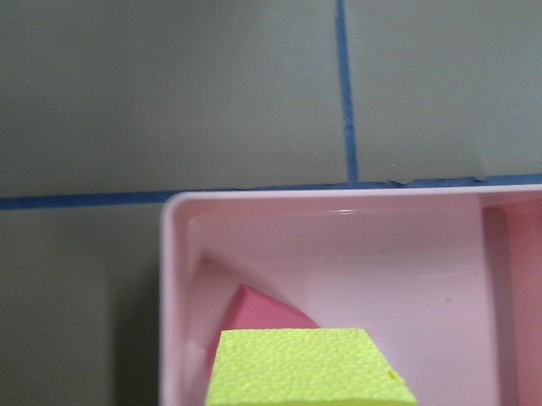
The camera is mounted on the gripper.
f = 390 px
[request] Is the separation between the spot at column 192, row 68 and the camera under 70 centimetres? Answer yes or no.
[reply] yes
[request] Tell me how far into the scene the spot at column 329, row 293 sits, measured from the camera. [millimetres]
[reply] ~346 millimetres
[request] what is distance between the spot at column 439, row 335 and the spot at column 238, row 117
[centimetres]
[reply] ~27.0 centimetres
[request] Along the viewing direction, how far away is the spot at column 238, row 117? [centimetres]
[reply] ~34.7 centimetres
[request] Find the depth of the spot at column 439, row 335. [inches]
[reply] ~14.2 inches
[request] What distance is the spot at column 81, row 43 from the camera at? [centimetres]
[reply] ~32.7 centimetres
